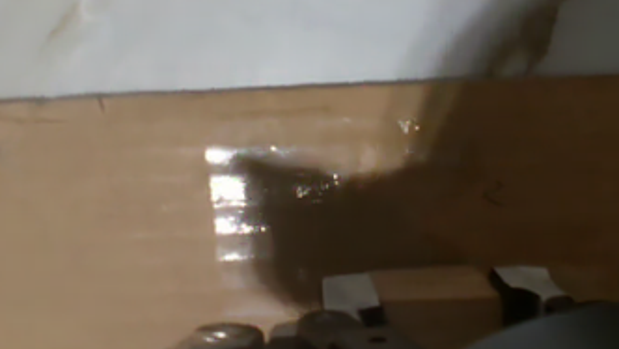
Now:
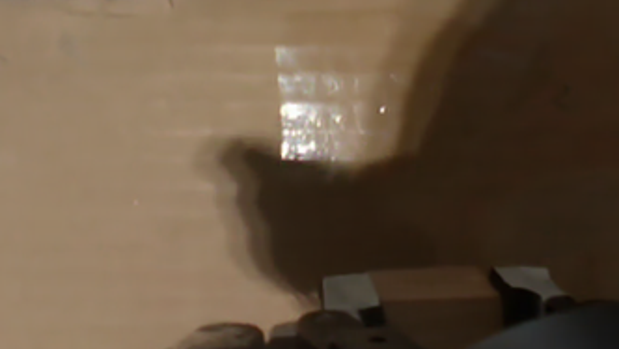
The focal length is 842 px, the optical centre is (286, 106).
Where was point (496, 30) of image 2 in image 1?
[427, 126]
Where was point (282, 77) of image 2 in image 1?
[214, 179]
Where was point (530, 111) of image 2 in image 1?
[465, 206]
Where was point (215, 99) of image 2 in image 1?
[148, 202]
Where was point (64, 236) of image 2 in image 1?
[1, 343]
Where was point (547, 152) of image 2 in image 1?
[483, 247]
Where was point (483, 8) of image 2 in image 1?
[413, 104]
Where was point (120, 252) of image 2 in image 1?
out of view
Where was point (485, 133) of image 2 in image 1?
[421, 230]
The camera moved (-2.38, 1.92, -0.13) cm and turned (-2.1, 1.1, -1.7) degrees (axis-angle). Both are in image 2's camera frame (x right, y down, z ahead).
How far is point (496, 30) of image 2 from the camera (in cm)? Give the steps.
Same point in image 1: (427, 126)
Lens distortion: small
With the camera's turn undone = (427, 126) rotated by (2.1, -1.1, 1.7) degrees = (410, 99)
Shift in x = 410 - 496 = -86 px
Pixels from centre = 410 - 286 = 124 px
Depth = (focal length · move right - pixels from centre · move ahead) / shift = (842 · (-2.38) - 124 · (-0.13)) / (-86) = (-2003.96 - (-16.12)) / (-86) = -1987.84 / (-86) = 23.1 cm
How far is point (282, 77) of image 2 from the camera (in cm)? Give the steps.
Same point in image 1: (214, 179)
Lens distortion: small
With the camera's turn undone = (214, 179) rotated by (2.1, -1.1, 1.7) degrees = (196, 146)
Shift in x = 196 - 282 = -86 px
Pixels from centre = 196 - 286 = -90 px
Depth = (focal length · move right - pixels from centre · move ahead) / shift = (842 · (-2.38) - (-90) · (-0.13)) / (-86) = (-2003.96 - 11.7) / (-86) = -2015.66 / (-86) = 23.4 cm
